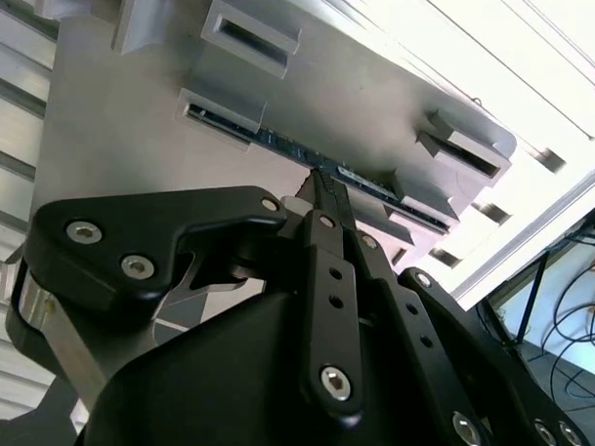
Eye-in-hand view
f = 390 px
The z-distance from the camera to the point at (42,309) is 7.8 cm.
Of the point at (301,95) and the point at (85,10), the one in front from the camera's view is the point at (85,10).
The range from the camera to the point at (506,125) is 19.5 cm.
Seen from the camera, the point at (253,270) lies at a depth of 11.7 cm.
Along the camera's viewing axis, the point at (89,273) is 7.0 cm out.
